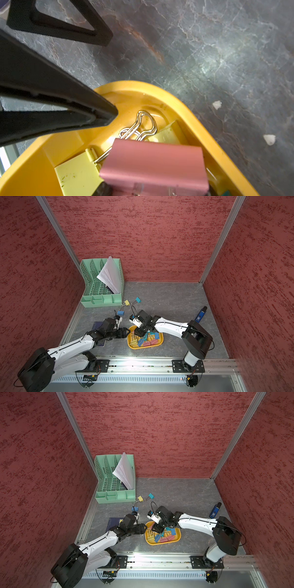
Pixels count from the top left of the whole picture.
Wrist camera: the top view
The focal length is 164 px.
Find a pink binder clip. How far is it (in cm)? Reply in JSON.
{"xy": [153, 164], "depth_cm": 8.2}
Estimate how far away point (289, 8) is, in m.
0.140
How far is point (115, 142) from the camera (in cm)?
9.1
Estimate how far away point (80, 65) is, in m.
0.178
